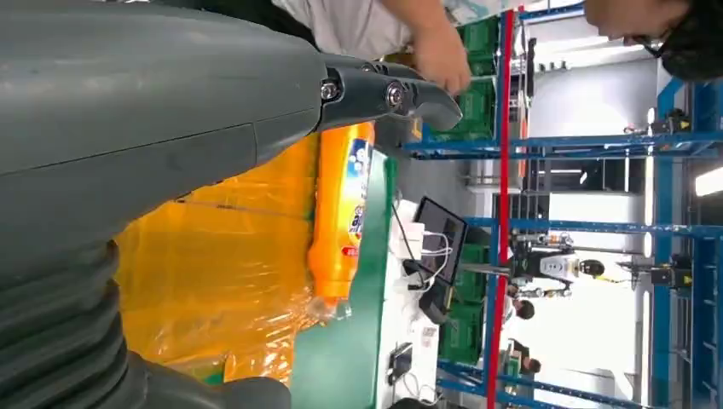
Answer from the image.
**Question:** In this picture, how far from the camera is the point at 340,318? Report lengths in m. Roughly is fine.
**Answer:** The z-distance from the camera to the point at 340,318 is 0.59 metres.

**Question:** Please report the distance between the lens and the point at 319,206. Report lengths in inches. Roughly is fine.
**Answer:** Along the camera's viewing axis, the point at 319,206 is 19 inches out.

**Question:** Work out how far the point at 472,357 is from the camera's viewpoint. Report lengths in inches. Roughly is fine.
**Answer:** The point at 472,357 sits 81 inches from the camera.

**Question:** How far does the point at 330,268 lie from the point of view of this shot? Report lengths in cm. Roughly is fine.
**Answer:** The estimated depth of the point at 330,268 from the camera is 48 centimetres.

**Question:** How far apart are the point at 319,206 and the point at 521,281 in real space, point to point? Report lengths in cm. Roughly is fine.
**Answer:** Straight-line distance, the point at 319,206 to the point at 521,281: 312 centimetres.

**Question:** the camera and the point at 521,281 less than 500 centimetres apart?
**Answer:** Yep

